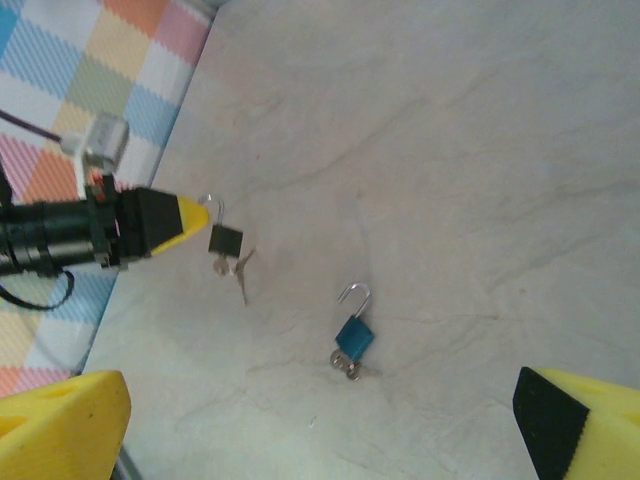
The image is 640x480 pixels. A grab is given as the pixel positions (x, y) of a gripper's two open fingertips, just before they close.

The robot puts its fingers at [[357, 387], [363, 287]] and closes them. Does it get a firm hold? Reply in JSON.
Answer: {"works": false, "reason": "slips"}

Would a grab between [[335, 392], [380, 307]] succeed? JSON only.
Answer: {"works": true}

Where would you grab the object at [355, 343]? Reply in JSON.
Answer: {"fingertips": [[337, 323], [375, 362]]}

